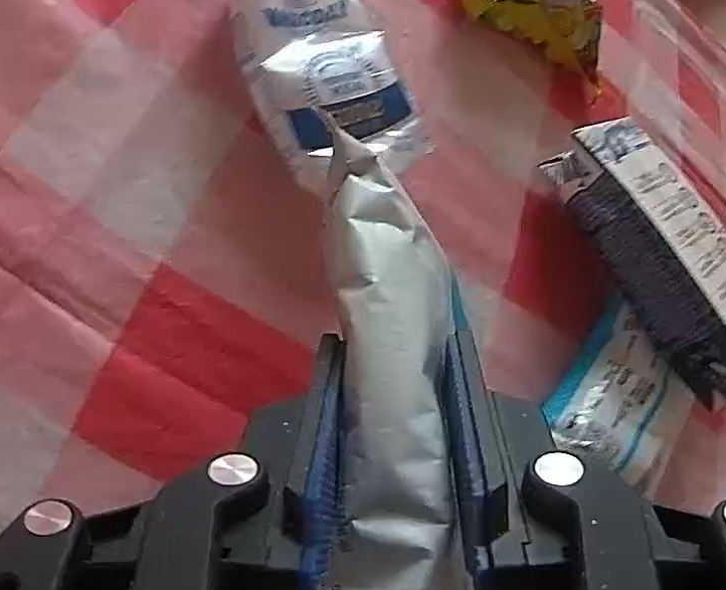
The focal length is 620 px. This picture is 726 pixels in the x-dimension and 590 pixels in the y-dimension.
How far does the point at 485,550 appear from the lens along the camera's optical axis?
2.89 inches

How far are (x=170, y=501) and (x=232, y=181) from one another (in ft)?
0.415

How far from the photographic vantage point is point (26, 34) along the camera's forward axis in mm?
157

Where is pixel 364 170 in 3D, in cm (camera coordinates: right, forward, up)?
(0.0, 12.5, 2.6)

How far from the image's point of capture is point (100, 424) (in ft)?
0.485

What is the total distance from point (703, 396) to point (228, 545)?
0.211 metres

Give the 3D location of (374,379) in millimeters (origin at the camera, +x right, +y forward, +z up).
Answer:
(2, 106, -15)

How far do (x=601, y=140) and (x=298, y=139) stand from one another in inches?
5.11

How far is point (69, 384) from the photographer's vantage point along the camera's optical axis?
0.146m

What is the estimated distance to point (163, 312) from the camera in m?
0.164

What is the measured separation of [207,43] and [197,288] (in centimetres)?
8.5

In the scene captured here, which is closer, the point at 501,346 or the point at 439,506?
the point at 439,506

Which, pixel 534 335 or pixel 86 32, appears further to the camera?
pixel 534 335

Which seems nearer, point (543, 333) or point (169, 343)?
point (169, 343)

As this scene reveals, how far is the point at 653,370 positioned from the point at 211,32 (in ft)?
0.677

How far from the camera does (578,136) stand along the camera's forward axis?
0.228 m

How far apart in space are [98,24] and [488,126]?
161 millimetres

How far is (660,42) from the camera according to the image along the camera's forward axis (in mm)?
374

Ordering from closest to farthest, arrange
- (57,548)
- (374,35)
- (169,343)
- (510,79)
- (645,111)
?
(57,548)
(169,343)
(374,35)
(510,79)
(645,111)

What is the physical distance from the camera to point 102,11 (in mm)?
172

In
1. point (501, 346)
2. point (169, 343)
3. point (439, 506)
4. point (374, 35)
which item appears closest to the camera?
point (439, 506)

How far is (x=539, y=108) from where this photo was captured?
274mm

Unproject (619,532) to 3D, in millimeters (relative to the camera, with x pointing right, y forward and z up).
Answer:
(31, 68, -30)
